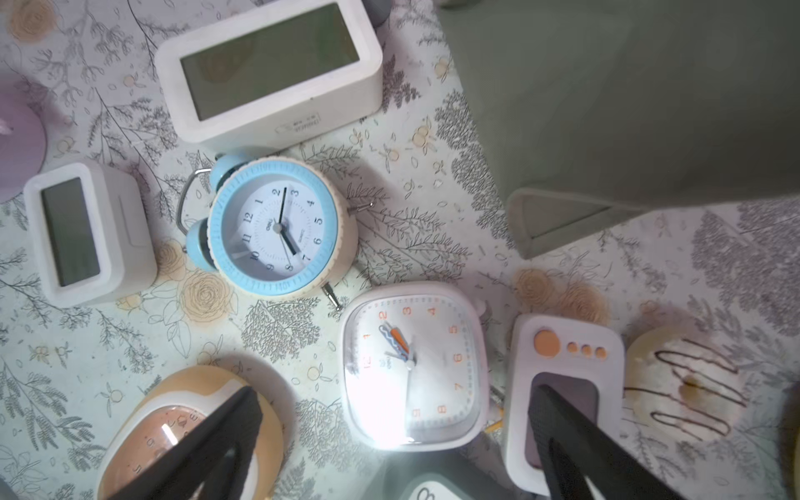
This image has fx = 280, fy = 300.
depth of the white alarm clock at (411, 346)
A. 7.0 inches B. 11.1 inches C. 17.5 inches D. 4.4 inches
A. 7.0 inches
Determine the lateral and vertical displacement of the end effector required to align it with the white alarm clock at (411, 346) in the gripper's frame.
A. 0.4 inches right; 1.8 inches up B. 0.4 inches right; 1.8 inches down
B. 0.4 inches right; 1.8 inches down
